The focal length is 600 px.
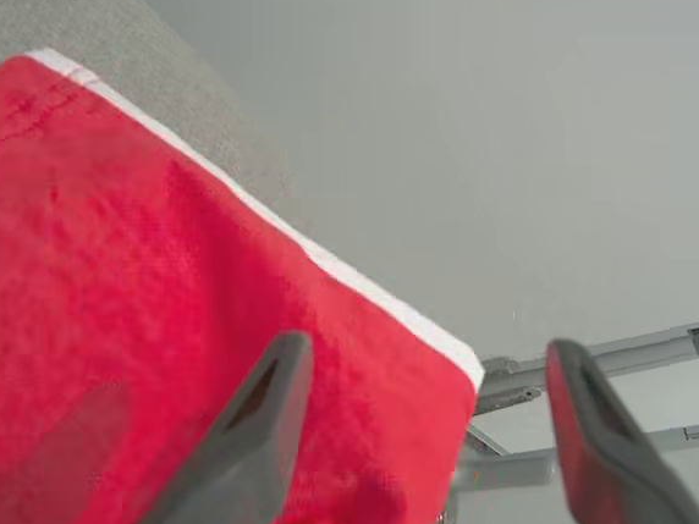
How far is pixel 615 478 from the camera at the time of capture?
0.065m

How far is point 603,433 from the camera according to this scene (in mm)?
72

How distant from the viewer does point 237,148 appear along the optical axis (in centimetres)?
29.3

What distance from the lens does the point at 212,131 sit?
281 mm
